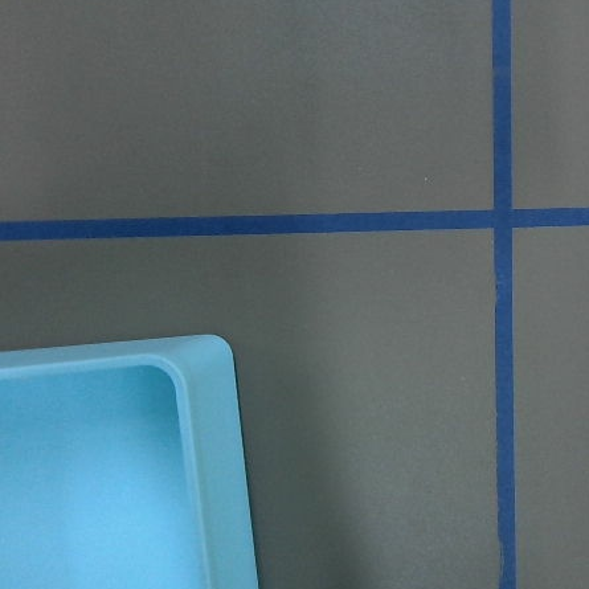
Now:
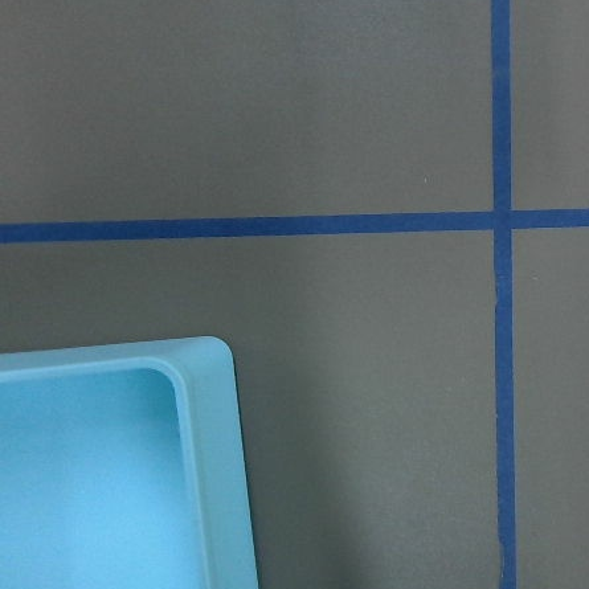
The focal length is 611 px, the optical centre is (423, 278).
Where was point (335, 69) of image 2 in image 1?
[336, 67]
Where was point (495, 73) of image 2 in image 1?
[496, 72]
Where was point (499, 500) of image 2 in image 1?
[499, 499]
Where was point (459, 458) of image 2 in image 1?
[460, 457]
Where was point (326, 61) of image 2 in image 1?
[327, 59]
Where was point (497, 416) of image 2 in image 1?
[497, 415]
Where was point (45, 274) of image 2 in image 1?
[46, 272]
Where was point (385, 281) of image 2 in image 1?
[386, 279]
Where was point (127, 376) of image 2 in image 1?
[127, 374]
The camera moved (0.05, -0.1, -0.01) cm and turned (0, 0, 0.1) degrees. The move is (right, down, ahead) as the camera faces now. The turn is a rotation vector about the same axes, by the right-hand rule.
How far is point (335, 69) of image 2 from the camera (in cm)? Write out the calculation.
Match in image 1: (336, 67)
Lens distortion: small
With the camera's turn undone = (336, 67) rotated by (0, 0, -0.1) degrees = (336, 67)
Shift in y = 67 - 69 = -2 px, too small to triangulate
Depth by eye ≈ 32.3 cm
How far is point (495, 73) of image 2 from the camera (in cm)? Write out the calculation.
Match in image 1: (496, 72)
Lens distortion: small
With the camera's turn undone = (496, 72) rotated by (0, 0, -0.1) degrees = (496, 72)
Shift in x = 496 - 495 = 1 px, too small to triangulate
Depth by eye ≈ 32.8 cm
